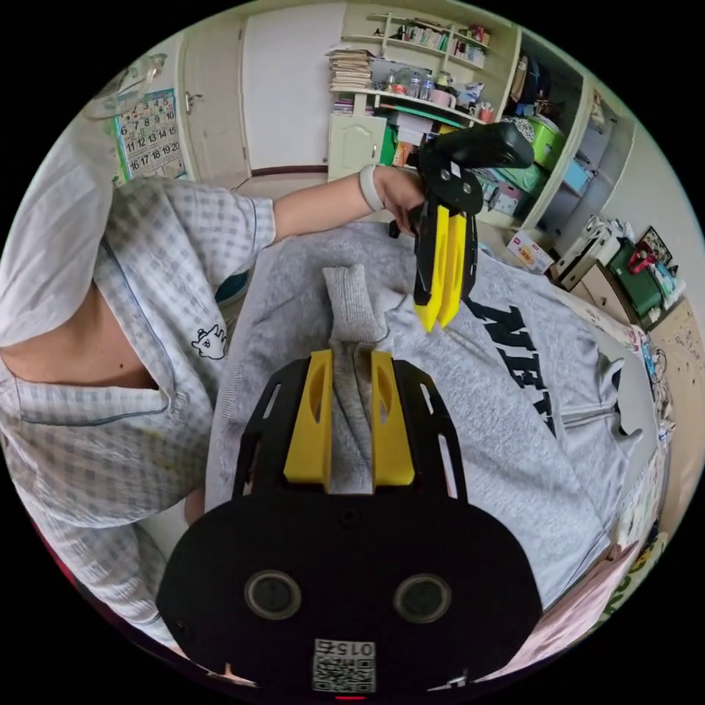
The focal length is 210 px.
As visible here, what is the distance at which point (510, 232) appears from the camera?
1.709 meters

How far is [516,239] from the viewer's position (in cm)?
146.9

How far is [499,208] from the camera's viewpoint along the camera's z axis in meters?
1.623
